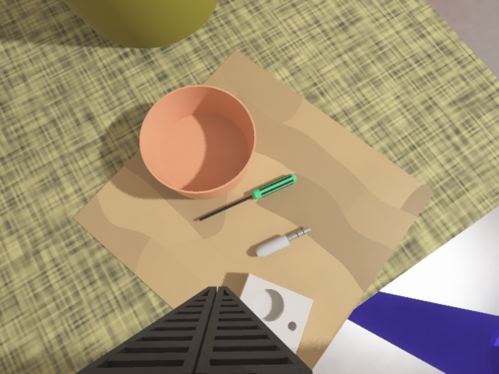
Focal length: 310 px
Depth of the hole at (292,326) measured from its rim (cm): 1.0 centimetres
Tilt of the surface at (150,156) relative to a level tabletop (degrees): 85 deg
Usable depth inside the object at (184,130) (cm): 5.3 centimetres
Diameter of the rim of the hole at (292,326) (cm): 0.9 centimetres
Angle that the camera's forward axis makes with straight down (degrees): 14 deg
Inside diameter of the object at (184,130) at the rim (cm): 12.0 centimetres
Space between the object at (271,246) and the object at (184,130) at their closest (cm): 7.3 centimetres
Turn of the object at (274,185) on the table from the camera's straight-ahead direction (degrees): 62 deg
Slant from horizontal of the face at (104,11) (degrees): 81 deg
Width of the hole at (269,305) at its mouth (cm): 3.2 centimetres
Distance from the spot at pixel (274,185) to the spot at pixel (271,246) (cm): 7.0 centimetres
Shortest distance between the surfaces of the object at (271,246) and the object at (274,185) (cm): 5.0 centimetres
